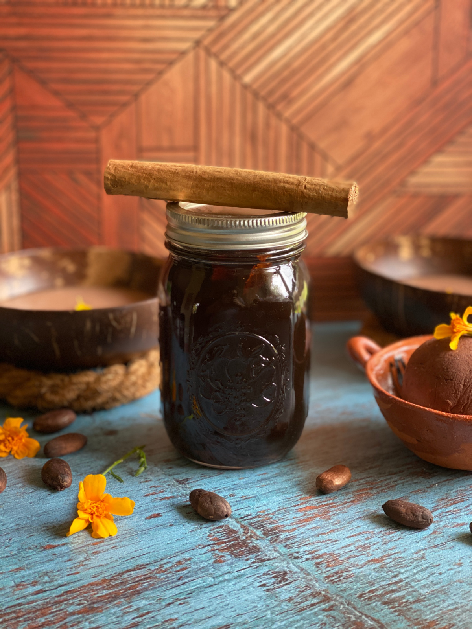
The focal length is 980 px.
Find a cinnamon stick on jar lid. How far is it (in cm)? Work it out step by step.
Pixel: (230, 187)
Endpoints: (104, 176), (355, 199)
Size in the image = √((355 − 104)² + (199 − 176)²) = 252 px
True size ≈ 12.7 cm
Distance = focal length × true size / size in the image = 980 × 12.7 / 252 = 49.4 cm
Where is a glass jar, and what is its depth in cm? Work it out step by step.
Pixel: (235, 335)
Endpoints: (233, 208), (235, 467)
Size in the image = √((235 − 233)² + (467 − 208)²) = 259 px
True size ≈ 13.1 cm
Distance = focal length × true size / size in the image = 980 × 13.1 / 259 = 49.6 cm
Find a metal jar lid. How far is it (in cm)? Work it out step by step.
Pixel: (232, 228)
Endpoints: (168, 224), (306, 231)
Size in the image = √((306 − 168)² + (231 − 224)²) = 138 px
True size ≈ 6.8 cm
Distance = focal length × true size / size in the image = 980 × 6.8 / 138 = 48.3 cm
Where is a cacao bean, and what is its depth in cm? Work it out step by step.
Pixel: (408, 513)
Endpoints: (382, 505), (432, 521)
Size in the image = √((432 − 382)² + (521 − 505)²) = 52 px
True size ≈ 2.5 cm
Distance = focal length × true size / size in the image = 980 × 2.5 / 52 = 47.1 cm
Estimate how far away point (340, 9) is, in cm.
70.8
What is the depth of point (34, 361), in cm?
57.9
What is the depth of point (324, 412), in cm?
59.6
